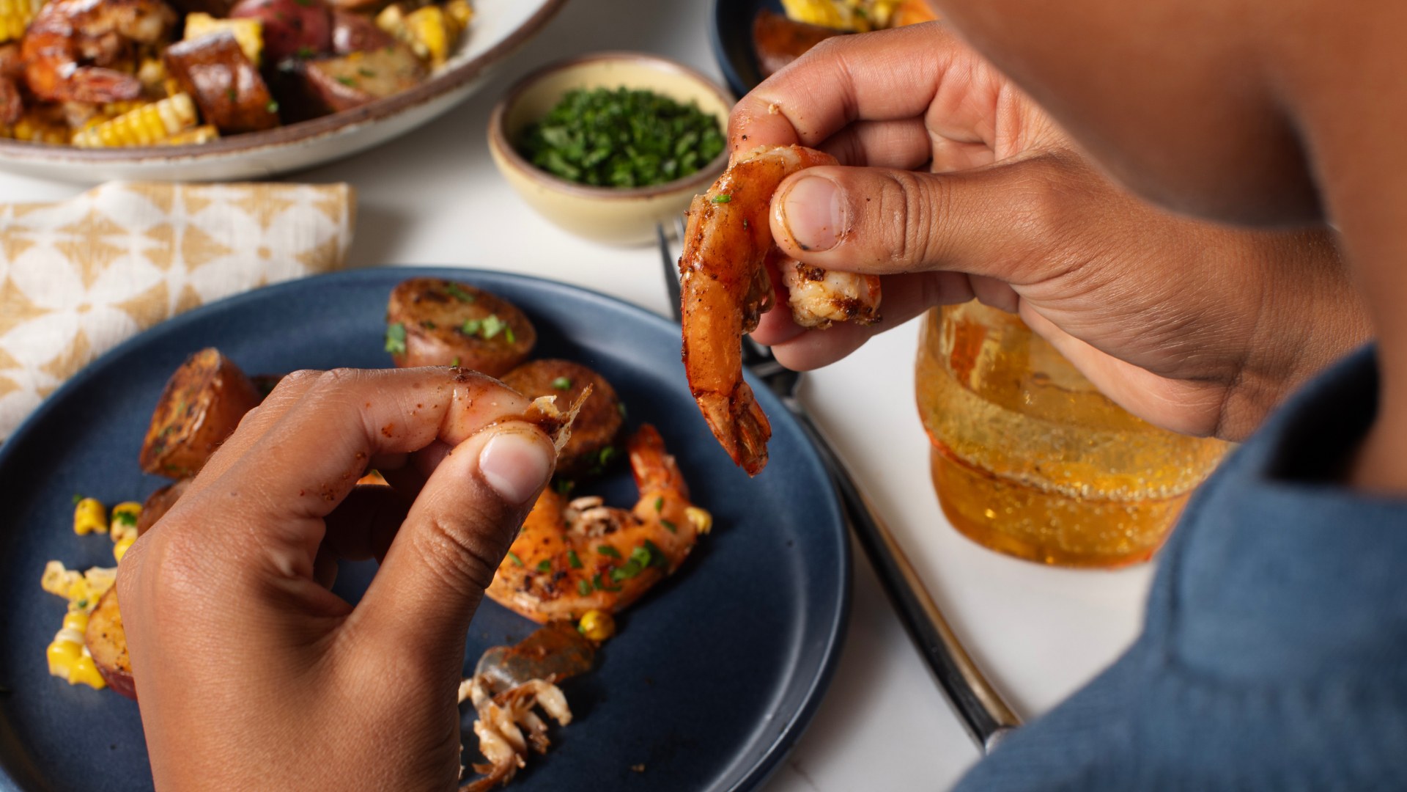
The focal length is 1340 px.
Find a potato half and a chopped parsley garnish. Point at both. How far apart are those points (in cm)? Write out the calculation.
Potato half: at (455, 327), depth ~ 41.3 cm
Chopped parsley garnish: at (622, 138), depth ~ 47.6 cm
Offset across the image ~ 8.5 cm
Depth offset = 47.6 - 41.3 = 6.3 cm
Total distance = sqrt(offset across the image**2 + depth offset**2) = sqrt(8.5**2 + 6.3**2) = 10.6 cm
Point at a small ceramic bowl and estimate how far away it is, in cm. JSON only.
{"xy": [604, 202], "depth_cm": 44.3}
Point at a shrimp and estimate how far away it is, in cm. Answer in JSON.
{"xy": [744, 292], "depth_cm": 30.4}
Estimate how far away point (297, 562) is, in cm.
25.5
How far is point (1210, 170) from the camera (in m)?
0.198
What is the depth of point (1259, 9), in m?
0.182
